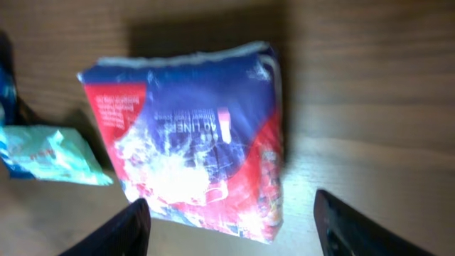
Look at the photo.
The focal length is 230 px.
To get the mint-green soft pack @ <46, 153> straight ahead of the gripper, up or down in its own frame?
Down.
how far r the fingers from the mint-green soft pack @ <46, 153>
0.237 meters.
